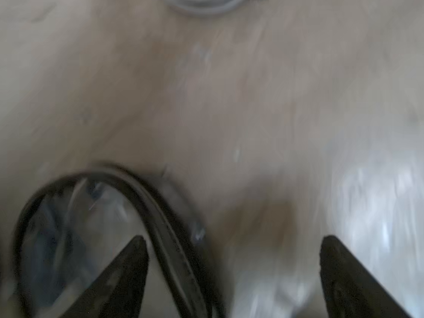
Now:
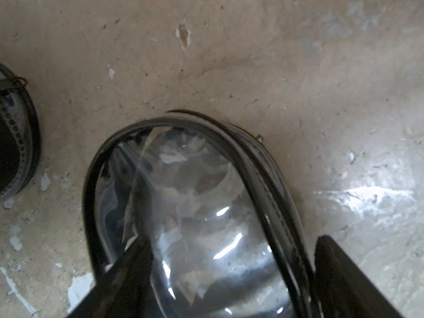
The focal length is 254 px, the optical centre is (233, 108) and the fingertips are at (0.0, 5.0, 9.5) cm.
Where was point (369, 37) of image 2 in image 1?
[213, 64]
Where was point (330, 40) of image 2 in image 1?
[188, 77]
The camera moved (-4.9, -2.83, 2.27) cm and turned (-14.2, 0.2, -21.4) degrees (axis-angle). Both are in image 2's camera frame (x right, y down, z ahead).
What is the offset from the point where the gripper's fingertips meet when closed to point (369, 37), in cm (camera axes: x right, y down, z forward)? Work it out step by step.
Match in image 1: (213, 64)
Lens distortion: small
Corrected for the turn = (213, 64) rotated by (14.2, -0.2, 21.4) degrees = (242, -9)
Parallax in x = 242 − 369 = -127 px
Pixels from centre = 242 − 233 = 9 px
Depth = (focal length × move right − pixels from centre × move ahead) ÷ parallax = (254 × (-4.9) − 9 × 2.27) ÷ (-127) = (-1244.6 − 20.43) ÷ (-127) = -1265.03 ÷ (-127) = 10.0 cm
Right of the camera ≈ 5.3 cm
Down from the camera ≈ -2.6 cm
From the fingertips = (right, down, depth) − fingertips = (5.3, -2.6, 10.0) − (0.0, 5.0, 9.5) = (5.3, -7.6, 0.5) cm
If I closed now, would that point be between the fingertips? no
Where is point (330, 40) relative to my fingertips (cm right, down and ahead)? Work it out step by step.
Match in image 1: (188, 77)
Lens distortion: small
Corrected for the turn = (188, 77) rotated by (14.2, -0.2, 21.4) degrees = (212, -5)
Parallax in x = 212 − 330 = -118 px
Pixels from centre = 212 − 233 = -21 px
Depth = (focal length × move right − pixels from centre × move ahead) ÷ parallax = (254 × (-4.9) − (-21) × 2.27) ÷ (-118) = (-1244.6 − (-47.67)) ÷ (-118) = -1196.93 ÷ (-118) = 10.1 cm
Right of the camera ≈ 3.8 cm
Down from the camera ≈ -2.5 cm
From the fingertips = (right, down, depth) − fingertips = (3.8, -2.5, 10.1) − (0.0, 5.0, 9.5) = (3.8, -7.5, 0.6) cm
If I closed now, would that point be between the fingertips? no
